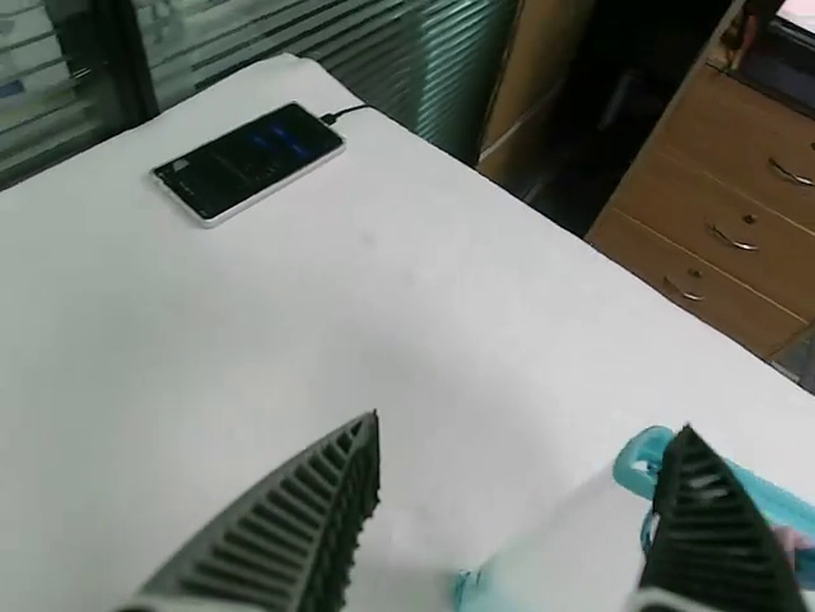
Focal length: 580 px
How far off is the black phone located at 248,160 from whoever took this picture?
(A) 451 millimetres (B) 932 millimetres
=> (A) 451 millimetres
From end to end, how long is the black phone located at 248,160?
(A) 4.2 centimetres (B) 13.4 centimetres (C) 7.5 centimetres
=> (B) 13.4 centimetres
